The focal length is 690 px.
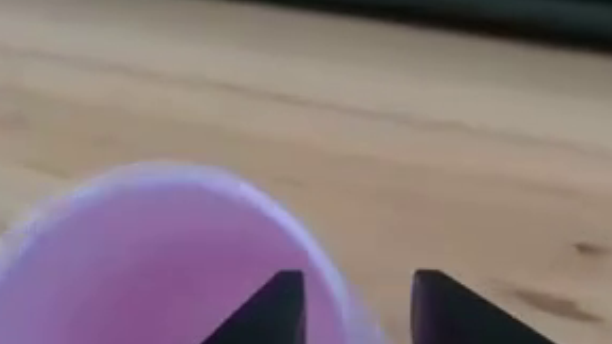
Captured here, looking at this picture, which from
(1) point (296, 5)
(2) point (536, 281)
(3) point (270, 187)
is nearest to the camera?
(2) point (536, 281)

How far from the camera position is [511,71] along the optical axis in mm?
224

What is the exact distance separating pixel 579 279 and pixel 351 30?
11.0 cm

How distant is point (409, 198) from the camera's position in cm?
21.7

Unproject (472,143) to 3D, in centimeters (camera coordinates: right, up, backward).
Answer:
(5.3, 0.9, -21.9)

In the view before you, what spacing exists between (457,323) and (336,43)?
0.558ft

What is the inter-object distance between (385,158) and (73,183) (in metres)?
0.111

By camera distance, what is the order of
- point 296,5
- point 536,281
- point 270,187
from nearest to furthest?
point 536,281, point 270,187, point 296,5

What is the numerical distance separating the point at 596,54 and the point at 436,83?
0.167ft

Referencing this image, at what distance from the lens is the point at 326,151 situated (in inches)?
8.98

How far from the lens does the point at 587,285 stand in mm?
199

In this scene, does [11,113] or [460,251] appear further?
[11,113]

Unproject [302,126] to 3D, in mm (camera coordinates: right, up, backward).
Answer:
(-1, 15, -233)

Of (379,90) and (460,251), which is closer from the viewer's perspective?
(460,251)

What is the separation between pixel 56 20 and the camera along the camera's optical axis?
0.891 feet

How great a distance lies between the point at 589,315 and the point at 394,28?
0.112 m

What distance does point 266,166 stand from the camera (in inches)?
9.07

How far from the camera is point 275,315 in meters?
0.086

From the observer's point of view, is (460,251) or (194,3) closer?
(460,251)

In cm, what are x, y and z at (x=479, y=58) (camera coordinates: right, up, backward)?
(5.7, 3.7, -22.8)

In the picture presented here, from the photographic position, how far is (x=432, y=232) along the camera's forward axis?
21.2cm

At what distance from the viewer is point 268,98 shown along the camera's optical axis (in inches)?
9.40

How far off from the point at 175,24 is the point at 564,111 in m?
0.141
